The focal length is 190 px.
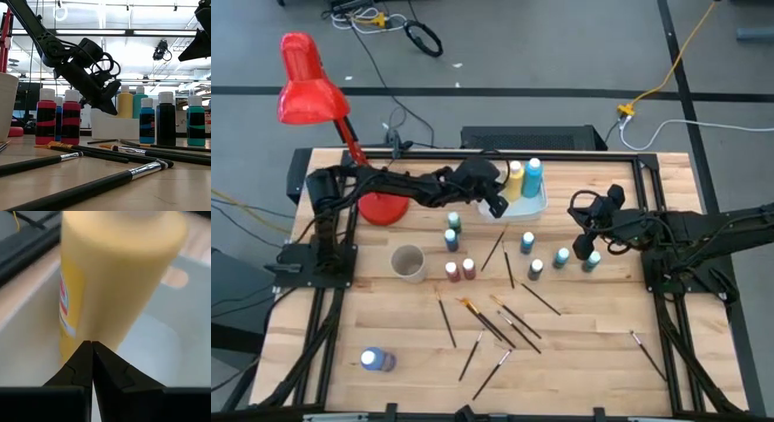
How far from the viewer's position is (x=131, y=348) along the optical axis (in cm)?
19.9

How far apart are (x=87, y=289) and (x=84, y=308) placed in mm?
14

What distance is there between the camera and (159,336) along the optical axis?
21.7 centimetres

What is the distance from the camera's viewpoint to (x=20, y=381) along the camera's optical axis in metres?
0.15

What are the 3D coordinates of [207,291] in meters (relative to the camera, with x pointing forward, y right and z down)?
(0.180, 0.087, -0.022)

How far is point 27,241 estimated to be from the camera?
0.24 metres

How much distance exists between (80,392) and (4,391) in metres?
0.01

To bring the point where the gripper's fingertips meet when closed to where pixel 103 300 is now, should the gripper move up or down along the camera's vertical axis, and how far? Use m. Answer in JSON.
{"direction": "up", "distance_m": 0.027}

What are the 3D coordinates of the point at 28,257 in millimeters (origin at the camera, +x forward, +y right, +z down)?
(225, -96, -74)

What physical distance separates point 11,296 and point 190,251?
282 millimetres

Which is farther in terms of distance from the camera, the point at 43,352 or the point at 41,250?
the point at 41,250

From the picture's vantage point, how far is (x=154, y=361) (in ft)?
0.65

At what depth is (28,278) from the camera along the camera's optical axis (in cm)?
22.1

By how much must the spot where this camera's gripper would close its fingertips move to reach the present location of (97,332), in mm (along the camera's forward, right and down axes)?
(0, 3, -11)

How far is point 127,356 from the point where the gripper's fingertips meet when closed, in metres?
0.09

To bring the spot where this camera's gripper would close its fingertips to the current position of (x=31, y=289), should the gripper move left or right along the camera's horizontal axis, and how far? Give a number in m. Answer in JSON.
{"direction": "left", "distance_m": 0.079}

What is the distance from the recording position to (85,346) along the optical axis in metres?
0.10

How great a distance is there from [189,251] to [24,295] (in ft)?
0.87

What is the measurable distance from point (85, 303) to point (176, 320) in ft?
0.51

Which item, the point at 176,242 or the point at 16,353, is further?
the point at 16,353

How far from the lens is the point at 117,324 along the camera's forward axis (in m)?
0.11

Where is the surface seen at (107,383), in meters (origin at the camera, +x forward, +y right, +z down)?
(0.072, 0.000, 0.025)

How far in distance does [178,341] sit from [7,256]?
0.728 ft

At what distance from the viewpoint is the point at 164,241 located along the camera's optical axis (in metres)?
0.07

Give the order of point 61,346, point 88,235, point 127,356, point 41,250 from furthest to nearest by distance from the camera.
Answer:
point 41,250, point 127,356, point 61,346, point 88,235

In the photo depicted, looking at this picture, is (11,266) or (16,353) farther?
(11,266)

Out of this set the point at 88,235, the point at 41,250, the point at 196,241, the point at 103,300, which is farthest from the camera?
the point at 196,241
